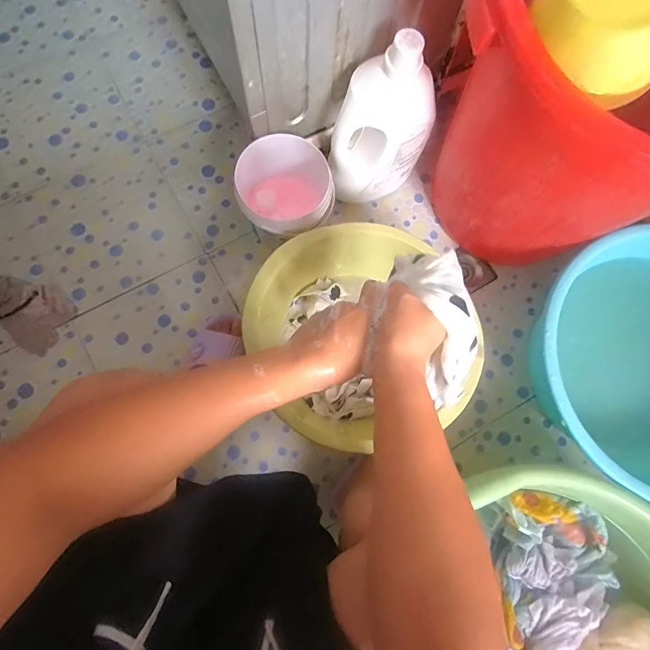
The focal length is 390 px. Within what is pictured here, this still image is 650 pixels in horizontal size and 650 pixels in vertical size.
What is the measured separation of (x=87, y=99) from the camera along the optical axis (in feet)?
2.95

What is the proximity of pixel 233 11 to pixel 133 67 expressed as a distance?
0.59 meters

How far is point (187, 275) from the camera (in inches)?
32.52

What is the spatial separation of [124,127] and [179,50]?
228 millimetres

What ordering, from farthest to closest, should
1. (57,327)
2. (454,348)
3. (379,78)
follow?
(57,327)
(379,78)
(454,348)

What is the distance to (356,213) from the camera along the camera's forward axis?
88.6 cm

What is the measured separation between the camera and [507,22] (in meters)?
0.43

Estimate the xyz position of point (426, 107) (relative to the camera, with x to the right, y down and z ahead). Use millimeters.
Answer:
(170, -365, 658)

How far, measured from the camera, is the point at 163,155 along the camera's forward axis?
0.88 metres

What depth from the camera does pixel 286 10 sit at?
51.6 cm

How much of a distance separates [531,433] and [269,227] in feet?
2.18

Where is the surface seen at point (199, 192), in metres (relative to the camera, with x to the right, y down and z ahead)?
(-0.276, -0.291, 0.863)

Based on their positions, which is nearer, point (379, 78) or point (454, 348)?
point (454, 348)

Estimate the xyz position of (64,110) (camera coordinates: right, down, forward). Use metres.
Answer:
(-0.591, -0.487, 0.892)

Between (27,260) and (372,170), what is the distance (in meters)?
0.74

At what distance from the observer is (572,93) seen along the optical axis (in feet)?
1.33

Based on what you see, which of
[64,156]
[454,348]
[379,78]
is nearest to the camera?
[454,348]

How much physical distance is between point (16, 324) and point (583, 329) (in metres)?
1.29

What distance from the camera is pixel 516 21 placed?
0.42 metres

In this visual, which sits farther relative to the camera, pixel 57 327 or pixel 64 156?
pixel 64 156

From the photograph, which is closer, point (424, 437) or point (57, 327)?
point (424, 437)

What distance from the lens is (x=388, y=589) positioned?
26.9 centimetres

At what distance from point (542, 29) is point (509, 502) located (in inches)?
25.54
